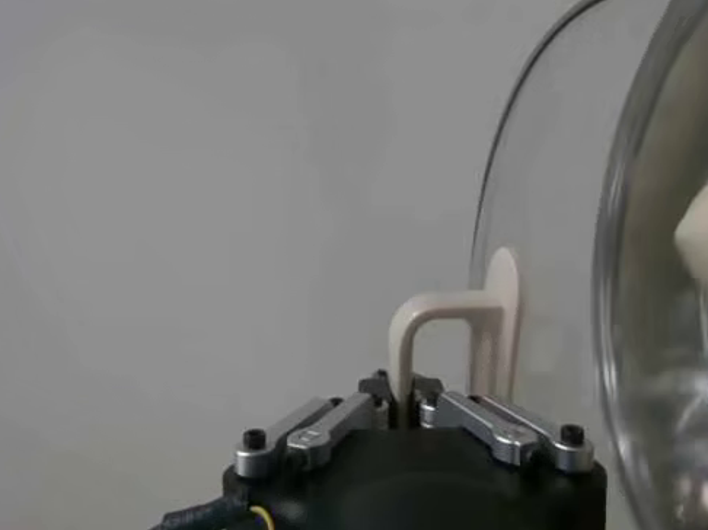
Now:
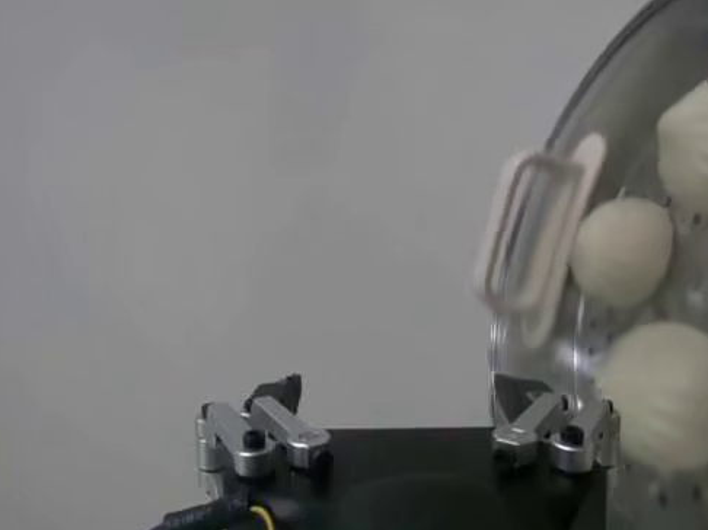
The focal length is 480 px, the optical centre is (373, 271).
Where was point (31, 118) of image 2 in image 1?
[81, 203]
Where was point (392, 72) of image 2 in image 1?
[421, 62]
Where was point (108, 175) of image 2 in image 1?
[161, 241]
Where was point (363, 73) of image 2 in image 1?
[390, 72]
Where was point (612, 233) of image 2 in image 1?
out of view
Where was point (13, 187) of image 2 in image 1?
[82, 272]
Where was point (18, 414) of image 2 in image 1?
[136, 481]
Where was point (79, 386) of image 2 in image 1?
[182, 448]
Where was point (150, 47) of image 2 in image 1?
[170, 104]
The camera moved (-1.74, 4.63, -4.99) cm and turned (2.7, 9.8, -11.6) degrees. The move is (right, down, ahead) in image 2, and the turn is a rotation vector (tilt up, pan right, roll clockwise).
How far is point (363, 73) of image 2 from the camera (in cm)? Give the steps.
In image 1: (390, 72)
Lens distortion: small
With the camera's turn undone = (390, 72) rotated by (-2.7, -9.8, 11.6) degrees = (345, 97)
Disparity in y = 97 - 73 = 24 px
Pixels from centre = 97 - 271 = -174 px
Depth = (focal length * move down - pixels from centre * move ahead) / disparity = (480 * 4.63 - (-174) * (-4.99)) / 24 = (2222.4 - 868.26) / 24 = 1354.14 / 24 = 56.4 cm
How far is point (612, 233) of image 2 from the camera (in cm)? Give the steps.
In image 1: out of view, so can't triangulate
Estimated depth ≈ 32.2 cm
